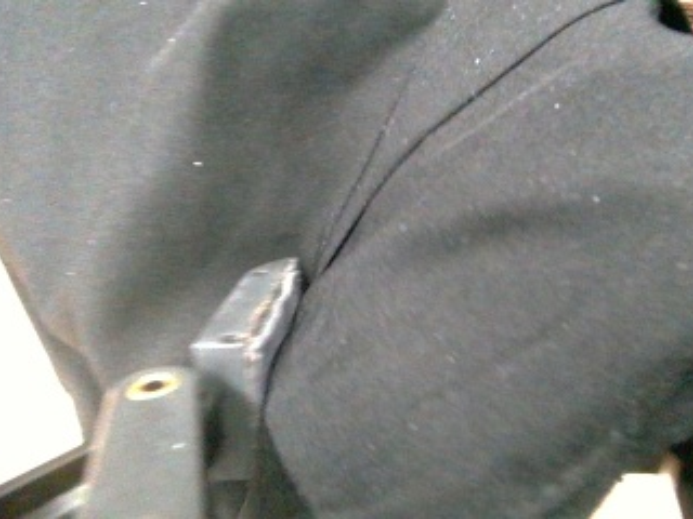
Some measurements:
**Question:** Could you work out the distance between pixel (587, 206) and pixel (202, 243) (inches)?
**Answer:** 3.2 inches.

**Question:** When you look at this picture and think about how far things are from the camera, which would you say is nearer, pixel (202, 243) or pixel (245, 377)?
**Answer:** Pixel (245, 377).

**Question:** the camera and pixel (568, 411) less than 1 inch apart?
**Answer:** No.

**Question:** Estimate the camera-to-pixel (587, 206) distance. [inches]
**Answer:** 2.5 inches.

